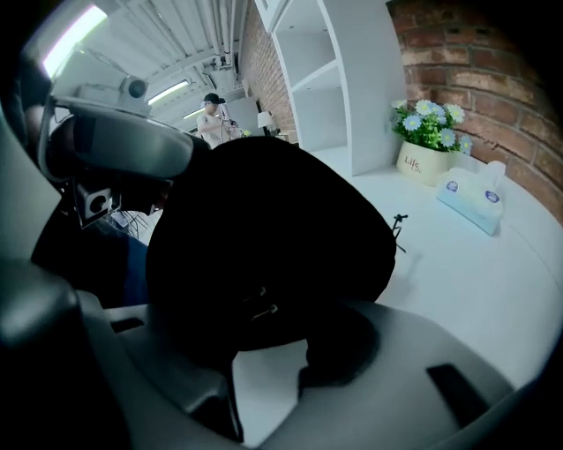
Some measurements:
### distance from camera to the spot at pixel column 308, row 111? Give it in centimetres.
39 cm.

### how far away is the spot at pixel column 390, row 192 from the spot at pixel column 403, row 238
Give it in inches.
5 in.

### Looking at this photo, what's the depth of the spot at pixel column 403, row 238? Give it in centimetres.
15 cm.

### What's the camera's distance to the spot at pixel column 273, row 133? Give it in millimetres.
1262 mm.

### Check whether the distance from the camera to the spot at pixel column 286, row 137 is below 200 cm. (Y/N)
Y.

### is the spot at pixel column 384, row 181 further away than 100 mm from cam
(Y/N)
Y.

